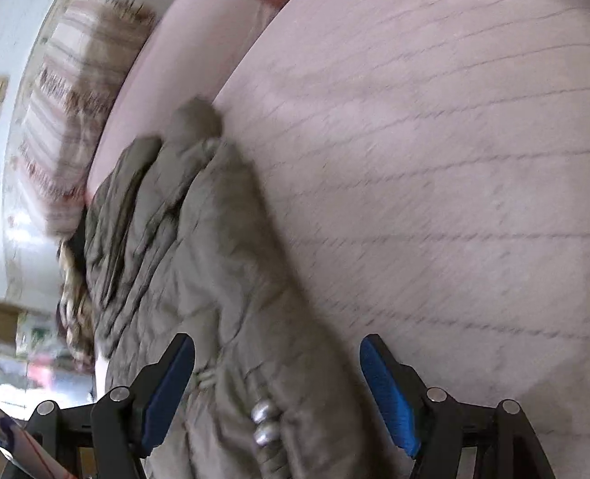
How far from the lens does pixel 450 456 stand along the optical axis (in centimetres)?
4.3

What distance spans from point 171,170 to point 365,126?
216 millimetres

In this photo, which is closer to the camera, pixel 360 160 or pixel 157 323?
pixel 360 160

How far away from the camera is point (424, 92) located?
0.13m

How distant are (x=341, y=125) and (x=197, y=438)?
216 millimetres

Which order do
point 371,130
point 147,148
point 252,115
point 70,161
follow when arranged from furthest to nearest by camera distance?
1. point 70,161
2. point 147,148
3. point 252,115
4. point 371,130

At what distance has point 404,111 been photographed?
5.38 inches

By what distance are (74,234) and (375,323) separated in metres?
1.02

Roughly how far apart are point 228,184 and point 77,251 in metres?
0.96

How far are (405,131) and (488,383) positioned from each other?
0.12 m

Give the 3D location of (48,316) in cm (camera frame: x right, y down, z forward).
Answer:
(-126.6, 36.7, 98.0)

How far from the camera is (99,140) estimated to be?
0.57m

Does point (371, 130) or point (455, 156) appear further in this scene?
point (371, 130)

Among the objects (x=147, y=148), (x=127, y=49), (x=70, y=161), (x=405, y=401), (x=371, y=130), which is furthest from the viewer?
(x=70, y=161)

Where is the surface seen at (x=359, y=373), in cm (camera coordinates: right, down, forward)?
(3.0, 5.9, 11.2)

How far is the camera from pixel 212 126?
12.95 inches

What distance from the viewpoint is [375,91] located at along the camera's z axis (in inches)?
6.30

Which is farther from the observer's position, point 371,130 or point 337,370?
point 371,130

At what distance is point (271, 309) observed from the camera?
0.12 meters

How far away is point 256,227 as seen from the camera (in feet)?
0.57

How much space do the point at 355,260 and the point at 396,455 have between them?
93 mm

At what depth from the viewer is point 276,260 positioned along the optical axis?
0.16 metres

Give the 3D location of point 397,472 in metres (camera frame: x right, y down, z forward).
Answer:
(0.044, 0.093, 0.078)
